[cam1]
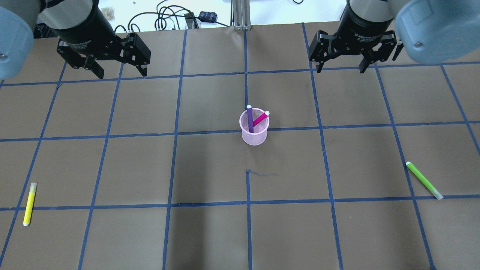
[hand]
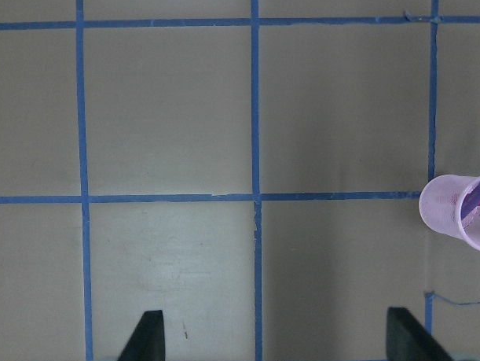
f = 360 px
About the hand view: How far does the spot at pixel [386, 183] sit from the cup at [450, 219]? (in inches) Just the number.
3.9
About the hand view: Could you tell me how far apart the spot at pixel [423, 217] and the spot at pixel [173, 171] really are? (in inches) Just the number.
13.8
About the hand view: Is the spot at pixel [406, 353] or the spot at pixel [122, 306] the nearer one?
spot at pixel [406, 353]
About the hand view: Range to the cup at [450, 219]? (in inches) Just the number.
16.8
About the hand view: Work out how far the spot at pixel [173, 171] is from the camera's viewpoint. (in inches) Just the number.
20.1
